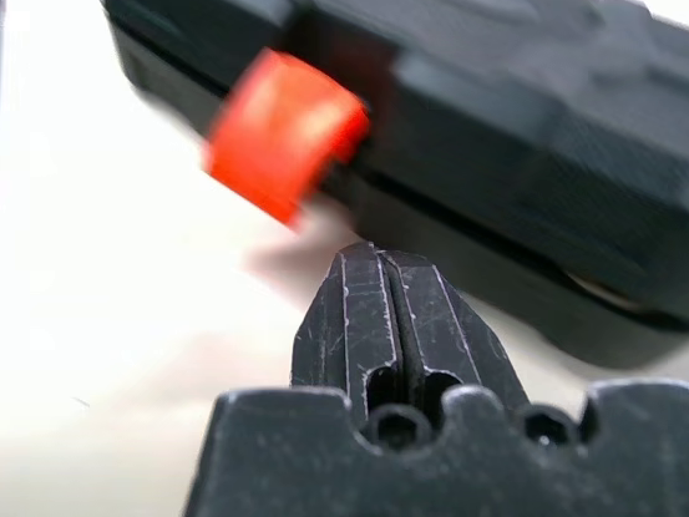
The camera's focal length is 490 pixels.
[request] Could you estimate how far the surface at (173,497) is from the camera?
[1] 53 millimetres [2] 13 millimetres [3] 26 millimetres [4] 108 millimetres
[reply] [4]
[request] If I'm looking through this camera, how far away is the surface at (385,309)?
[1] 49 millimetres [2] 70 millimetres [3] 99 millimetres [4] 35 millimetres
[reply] [2]
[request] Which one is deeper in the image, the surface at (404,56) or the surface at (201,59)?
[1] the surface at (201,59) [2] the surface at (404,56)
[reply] [1]
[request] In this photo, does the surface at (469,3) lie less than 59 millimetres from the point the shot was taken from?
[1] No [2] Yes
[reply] [1]
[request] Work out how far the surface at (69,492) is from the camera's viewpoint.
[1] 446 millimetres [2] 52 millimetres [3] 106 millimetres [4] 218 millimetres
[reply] [3]
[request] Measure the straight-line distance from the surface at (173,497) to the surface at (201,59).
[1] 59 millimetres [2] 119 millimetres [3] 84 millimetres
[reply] [2]
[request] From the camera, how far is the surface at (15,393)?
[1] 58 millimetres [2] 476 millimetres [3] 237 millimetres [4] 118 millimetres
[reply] [4]
